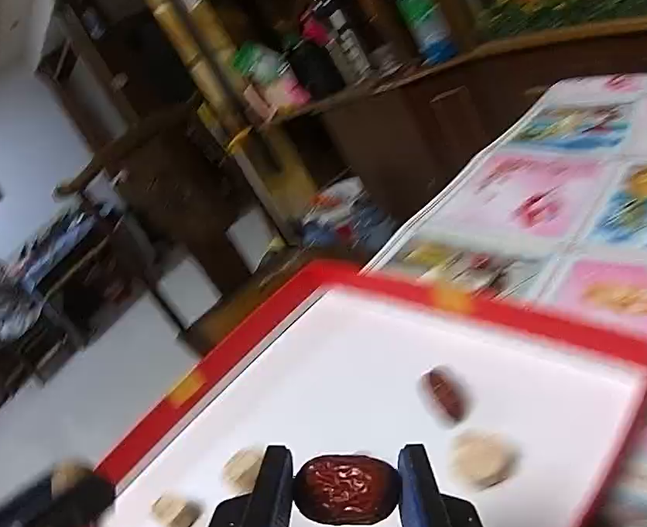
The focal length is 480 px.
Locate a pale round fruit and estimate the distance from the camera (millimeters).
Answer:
[483, 459], 176 millimeters

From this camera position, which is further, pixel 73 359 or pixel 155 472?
pixel 73 359

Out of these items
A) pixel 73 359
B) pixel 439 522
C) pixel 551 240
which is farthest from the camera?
pixel 73 359

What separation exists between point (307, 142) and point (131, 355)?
1.625 meters

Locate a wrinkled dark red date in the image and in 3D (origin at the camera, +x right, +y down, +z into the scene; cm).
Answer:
(347, 494), at (0.6, 5.7, 11.0)

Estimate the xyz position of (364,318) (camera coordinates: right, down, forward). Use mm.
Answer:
(28, 37, 319)

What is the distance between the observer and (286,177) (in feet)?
7.361

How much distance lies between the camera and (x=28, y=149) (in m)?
4.128

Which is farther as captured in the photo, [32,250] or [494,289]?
[32,250]

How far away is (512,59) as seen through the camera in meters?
1.205

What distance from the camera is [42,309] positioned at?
10.387ft

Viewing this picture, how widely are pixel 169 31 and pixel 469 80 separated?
156.5cm

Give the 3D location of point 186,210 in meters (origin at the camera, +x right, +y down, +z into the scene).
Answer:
(-0.339, -0.138, 1.151)

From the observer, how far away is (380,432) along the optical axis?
23.0cm

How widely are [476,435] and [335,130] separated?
64.31 inches

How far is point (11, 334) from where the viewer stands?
3.085m

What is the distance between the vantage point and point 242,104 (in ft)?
6.901

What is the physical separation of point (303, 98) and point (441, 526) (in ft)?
5.997

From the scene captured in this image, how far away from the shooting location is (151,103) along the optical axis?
11.222ft
